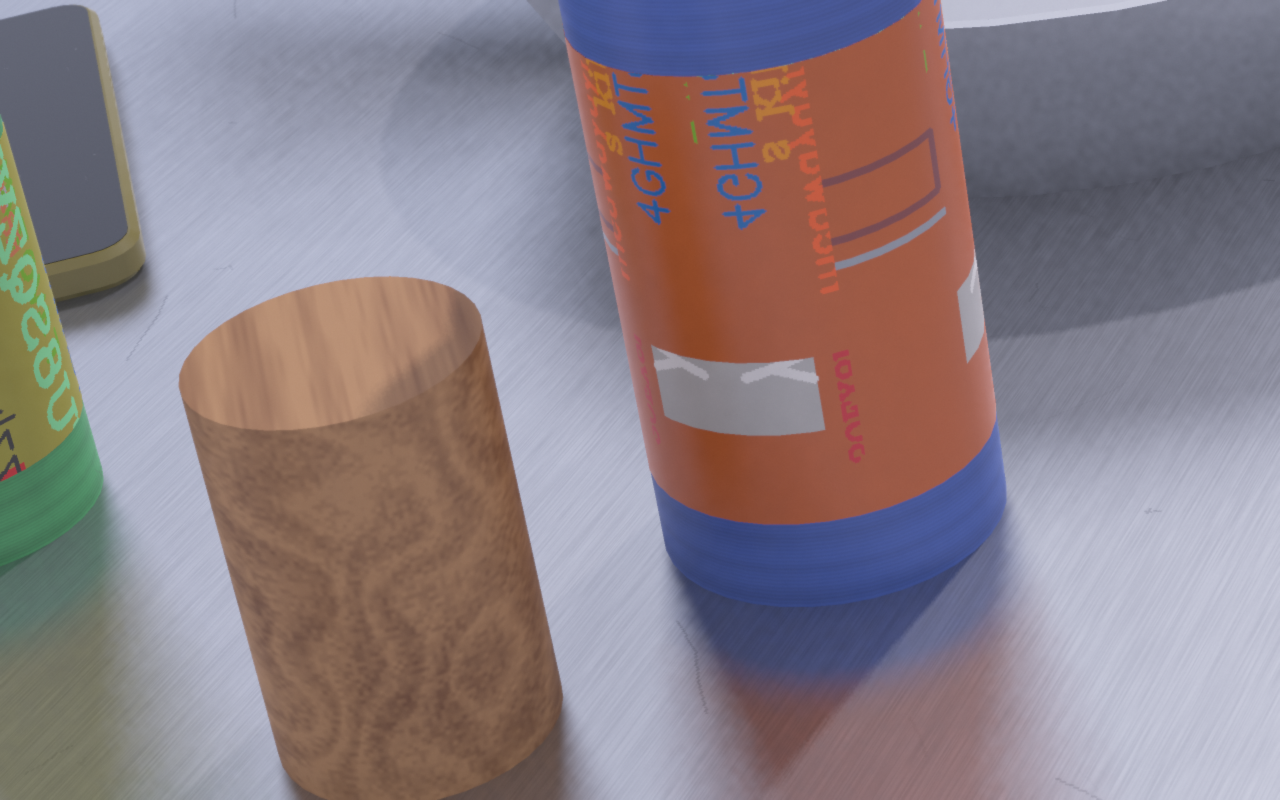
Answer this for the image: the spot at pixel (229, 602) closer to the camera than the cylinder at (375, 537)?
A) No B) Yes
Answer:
A) No
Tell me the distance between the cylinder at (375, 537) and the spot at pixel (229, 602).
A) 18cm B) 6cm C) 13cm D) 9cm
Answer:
D) 9cm
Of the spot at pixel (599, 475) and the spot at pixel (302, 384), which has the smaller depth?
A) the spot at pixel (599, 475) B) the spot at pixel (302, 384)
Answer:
B) the spot at pixel (302, 384)
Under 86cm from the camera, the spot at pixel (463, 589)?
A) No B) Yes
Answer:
B) Yes
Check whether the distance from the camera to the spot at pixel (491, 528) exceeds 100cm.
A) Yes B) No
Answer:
B) No
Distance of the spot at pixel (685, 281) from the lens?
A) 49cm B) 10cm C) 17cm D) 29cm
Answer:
A) 49cm
